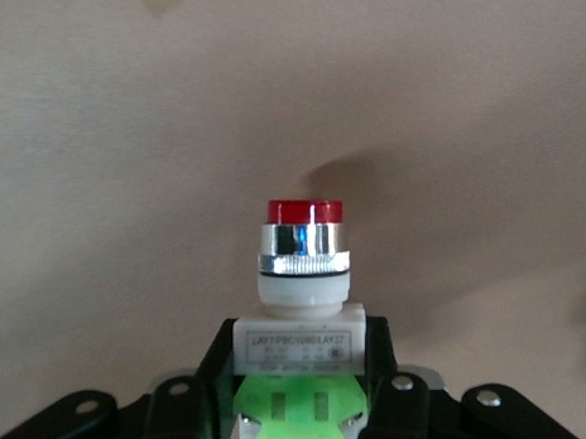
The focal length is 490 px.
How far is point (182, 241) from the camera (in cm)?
17.5
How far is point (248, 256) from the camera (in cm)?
17.6
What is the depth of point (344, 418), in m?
0.14
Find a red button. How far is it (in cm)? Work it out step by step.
Position in the image: (283, 211)
Opposite edges: (268, 212), (341, 212)
Size in the image = 341 - 268 = 73 px
Physical size ≈ 2.1 cm
Distance from the camera = focal length · physical size / size in the image = 490 · 2.1 / 73 = 14.1 cm
